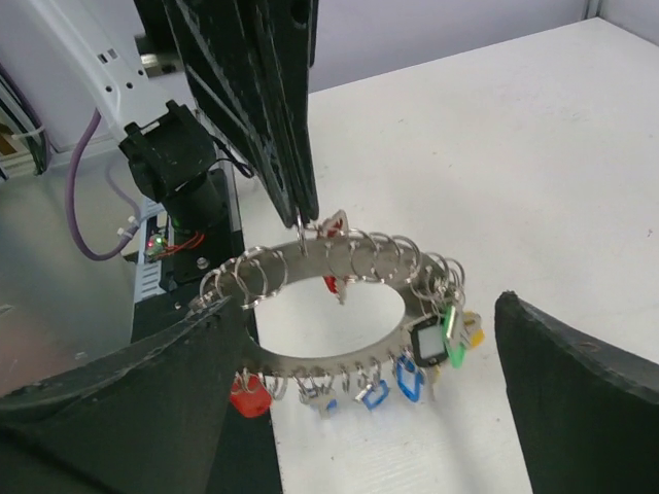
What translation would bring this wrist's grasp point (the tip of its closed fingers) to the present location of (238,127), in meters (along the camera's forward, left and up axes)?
(0.040, 0.051, 0.069)

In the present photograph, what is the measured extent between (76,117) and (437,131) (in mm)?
572

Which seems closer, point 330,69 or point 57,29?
point 57,29

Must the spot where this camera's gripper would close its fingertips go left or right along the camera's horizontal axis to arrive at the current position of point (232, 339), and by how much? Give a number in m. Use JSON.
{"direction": "left", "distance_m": 0.042}

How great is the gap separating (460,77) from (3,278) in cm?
69.3

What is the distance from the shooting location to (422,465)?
319mm

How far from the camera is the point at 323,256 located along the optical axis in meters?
0.180

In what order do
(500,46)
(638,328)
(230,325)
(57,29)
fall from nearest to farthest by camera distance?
(230,325)
(638,328)
(57,29)
(500,46)

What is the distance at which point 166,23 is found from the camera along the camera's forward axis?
18.5cm

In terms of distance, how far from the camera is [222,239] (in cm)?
53.2

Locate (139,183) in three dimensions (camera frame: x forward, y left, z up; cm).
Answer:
(49.2, 20.0, 6.7)

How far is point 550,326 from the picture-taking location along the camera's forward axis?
0.344 feet

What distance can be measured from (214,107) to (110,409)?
5.73 inches

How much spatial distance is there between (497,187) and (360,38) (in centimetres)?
42.5

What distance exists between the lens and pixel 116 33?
427mm

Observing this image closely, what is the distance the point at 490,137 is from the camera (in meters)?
0.580

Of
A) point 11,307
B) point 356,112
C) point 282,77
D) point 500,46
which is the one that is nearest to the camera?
point 282,77

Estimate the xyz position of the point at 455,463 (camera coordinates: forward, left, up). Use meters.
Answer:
(0.314, -0.092, -0.158)

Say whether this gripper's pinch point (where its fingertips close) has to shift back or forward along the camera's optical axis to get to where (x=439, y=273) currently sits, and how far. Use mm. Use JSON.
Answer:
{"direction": "forward", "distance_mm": 35}

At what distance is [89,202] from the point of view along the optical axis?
65.6 centimetres

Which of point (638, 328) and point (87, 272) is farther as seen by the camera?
point (87, 272)

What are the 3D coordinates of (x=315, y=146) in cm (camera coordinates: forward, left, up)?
(64.2, 1.8, 14.3)

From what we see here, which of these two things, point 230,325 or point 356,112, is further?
point 356,112

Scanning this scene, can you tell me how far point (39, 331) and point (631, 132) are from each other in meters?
0.735

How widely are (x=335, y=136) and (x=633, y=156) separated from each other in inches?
15.36

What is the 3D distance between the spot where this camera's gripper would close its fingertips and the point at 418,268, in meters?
0.043

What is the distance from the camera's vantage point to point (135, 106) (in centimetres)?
44.3
